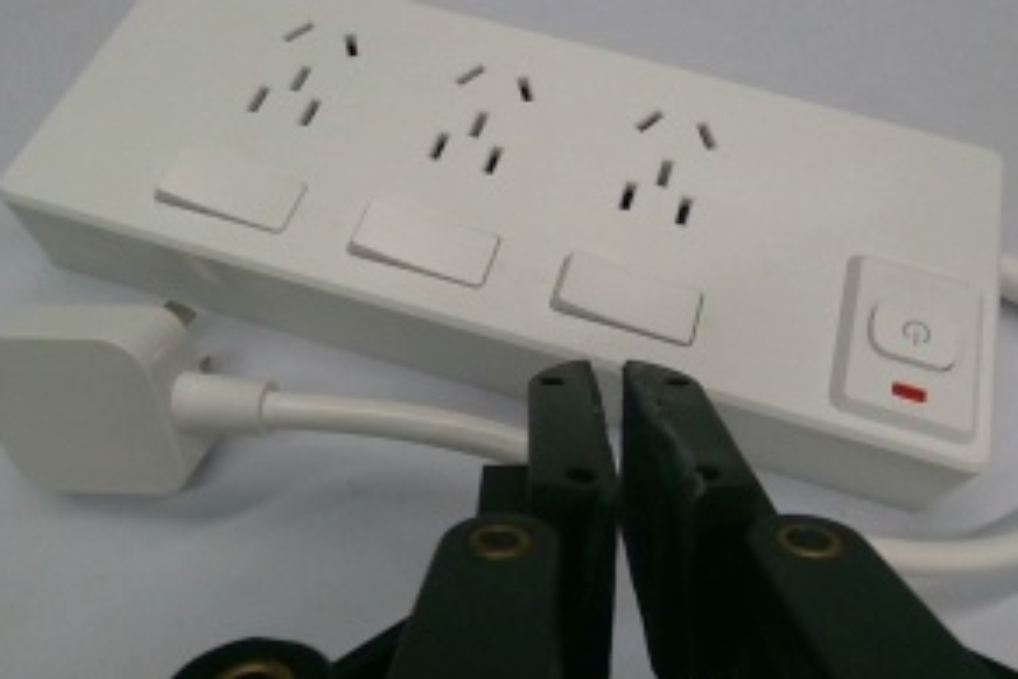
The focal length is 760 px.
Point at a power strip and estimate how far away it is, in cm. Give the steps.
Position in the image: (515, 211)
Edges: (78, 81), (993, 342)
Apparent size = sqrt((993 - 78)^2 + (342 - 81)^2) = 951 px
Real size: about 21.3 cm
Depth = focal length * real size / apparent size = 760 * 21.3 / 951 = 17.0 cm
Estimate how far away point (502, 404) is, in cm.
17.5
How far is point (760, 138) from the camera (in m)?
0.18
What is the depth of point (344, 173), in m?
0.17
